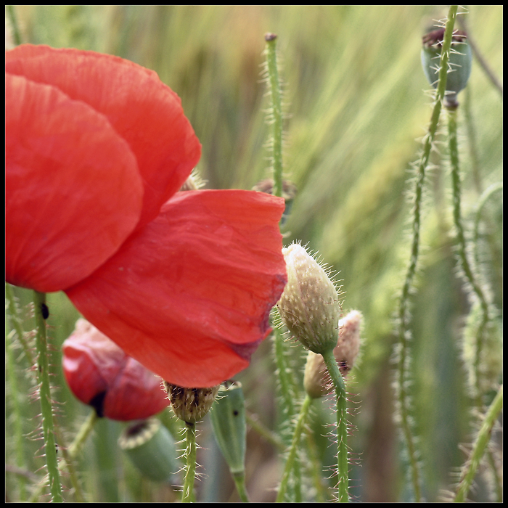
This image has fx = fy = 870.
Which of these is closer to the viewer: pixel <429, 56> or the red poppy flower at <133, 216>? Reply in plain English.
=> Comparing pixel <429, 56> and the red poppy flower at <133, 216>, the smaller distance from the camera belongs to the red poppy flower at <133, 216>.
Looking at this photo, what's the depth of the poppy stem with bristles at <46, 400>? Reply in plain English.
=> The distance between the lens and the poppy stem with bristles at <46, 400> is 15.2 centimetres.
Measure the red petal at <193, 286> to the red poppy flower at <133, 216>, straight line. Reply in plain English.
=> In the real scene, the red petal at <193, 286> and the red poppy flower at <133, 216> are separated by 1.5 centimetres, point to point.
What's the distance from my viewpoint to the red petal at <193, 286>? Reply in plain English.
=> From where the picture was taken, the red petal at <193, 286> is about 14.4 centimetres away.
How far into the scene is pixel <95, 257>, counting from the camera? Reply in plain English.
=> The depth of pixel <95, 257> is 14.2 centimetres.
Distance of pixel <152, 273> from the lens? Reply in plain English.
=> The photo places pixel <152, 273> at a depth of 14.3 centimetres.
